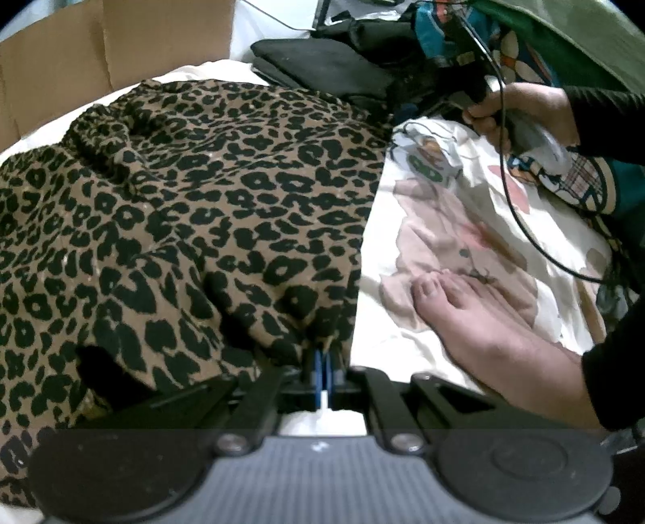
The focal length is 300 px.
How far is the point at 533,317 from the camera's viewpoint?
0.806ft

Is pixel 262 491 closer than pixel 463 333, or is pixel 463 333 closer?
pixel 262 491

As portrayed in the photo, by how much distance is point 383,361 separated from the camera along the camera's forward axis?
8.31 inches

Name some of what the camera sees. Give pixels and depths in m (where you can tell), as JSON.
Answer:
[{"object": "black cable", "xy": [520, 225]}, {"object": "white bedspread", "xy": [374, 282], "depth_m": 0.238}, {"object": "leopard-print garment", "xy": [201, 201], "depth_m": 0.225}]

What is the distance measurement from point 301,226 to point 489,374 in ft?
0.631

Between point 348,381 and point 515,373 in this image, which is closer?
point 348,381

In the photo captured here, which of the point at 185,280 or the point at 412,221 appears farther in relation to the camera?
the point at 412,221

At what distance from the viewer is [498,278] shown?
0.262m

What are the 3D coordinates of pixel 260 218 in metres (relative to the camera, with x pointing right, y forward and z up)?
(-0.049, 0.228, 0.051)

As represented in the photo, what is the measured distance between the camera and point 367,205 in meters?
0.264

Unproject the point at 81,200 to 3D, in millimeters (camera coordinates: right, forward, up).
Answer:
(-215, 194, 74)

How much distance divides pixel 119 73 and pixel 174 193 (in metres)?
0.406

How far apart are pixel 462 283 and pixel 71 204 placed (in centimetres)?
36.3

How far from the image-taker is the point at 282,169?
26.5 cm

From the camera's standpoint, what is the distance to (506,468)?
43mm

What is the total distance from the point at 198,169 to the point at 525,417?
297mm

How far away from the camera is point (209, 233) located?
20.9 centimetres

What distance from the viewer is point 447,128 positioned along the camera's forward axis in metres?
0.395
